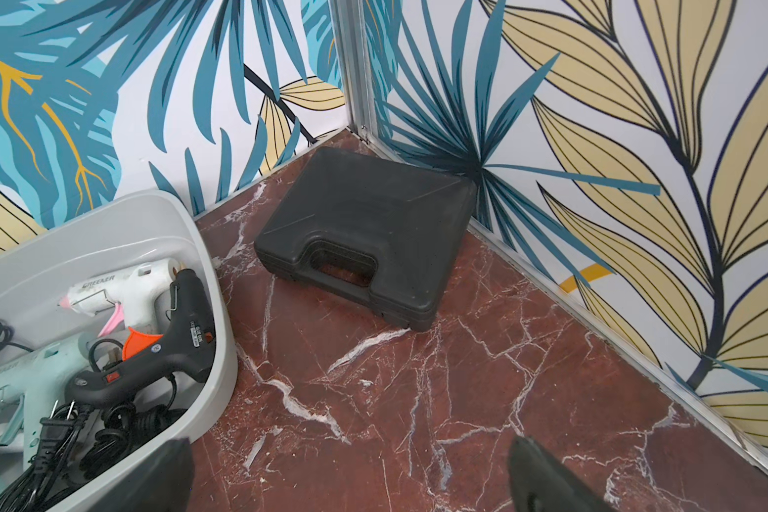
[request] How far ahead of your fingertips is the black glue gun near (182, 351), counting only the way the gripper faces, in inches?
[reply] Estimated 9.0 in.
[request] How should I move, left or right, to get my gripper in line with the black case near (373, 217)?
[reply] I'd say right.
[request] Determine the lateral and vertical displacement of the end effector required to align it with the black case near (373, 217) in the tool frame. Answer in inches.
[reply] Shift 1.1 in to the right and 1.7 in down.
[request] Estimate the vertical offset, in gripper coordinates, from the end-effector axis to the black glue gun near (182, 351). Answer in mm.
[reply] It's 158 mm down in the gripper's frame.
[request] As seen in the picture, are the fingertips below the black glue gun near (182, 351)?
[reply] Yes.
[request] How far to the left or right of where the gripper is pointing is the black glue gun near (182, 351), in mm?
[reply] 186 mm to the left, approximately.
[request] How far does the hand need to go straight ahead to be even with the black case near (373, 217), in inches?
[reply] That'd be 12.7 in.
